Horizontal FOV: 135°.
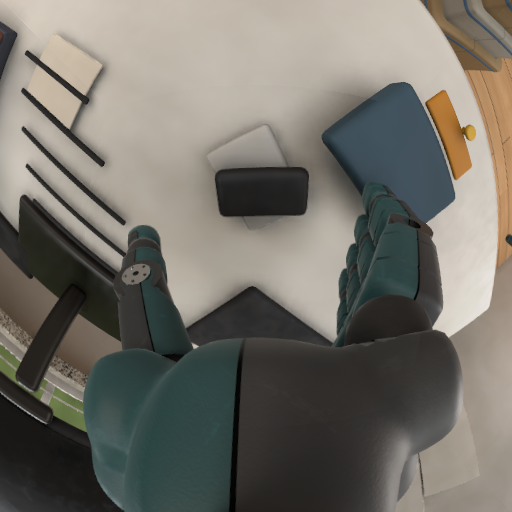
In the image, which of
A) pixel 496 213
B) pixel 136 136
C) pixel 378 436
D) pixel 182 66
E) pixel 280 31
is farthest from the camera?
pixel 496 213

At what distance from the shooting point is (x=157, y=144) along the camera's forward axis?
194mm

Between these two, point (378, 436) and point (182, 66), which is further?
point (182, 66)

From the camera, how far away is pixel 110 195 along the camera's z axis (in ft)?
0.750

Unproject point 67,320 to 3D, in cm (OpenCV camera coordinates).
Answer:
(-32.2, 11.0, 26.2)

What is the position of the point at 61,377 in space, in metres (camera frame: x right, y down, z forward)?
(-0.712, 0.445, 0.479)

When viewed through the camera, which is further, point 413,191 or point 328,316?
point 328,316

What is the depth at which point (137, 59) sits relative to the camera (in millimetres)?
133

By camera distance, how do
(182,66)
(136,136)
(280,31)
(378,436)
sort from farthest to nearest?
(136,136) > (182,66) > (280,31) > (378,436)

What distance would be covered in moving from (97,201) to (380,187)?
0.306 m

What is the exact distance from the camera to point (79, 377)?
0.480 m

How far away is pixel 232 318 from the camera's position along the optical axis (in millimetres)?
332

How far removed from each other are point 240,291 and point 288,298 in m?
0.074

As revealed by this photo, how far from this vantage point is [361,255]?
0.431 ft

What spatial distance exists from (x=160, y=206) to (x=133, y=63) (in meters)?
0.174

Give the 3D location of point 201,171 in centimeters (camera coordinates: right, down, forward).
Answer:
(-5.8, -9.0, 21.4)

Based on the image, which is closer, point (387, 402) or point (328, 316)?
point (387, 402)

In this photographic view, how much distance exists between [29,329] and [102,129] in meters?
1.001

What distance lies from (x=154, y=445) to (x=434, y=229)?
0.356 m

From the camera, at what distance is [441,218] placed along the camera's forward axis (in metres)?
0.229

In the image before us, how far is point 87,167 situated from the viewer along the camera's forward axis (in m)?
0.203

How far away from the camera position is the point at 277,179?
0.189 metres

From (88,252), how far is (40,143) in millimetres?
189
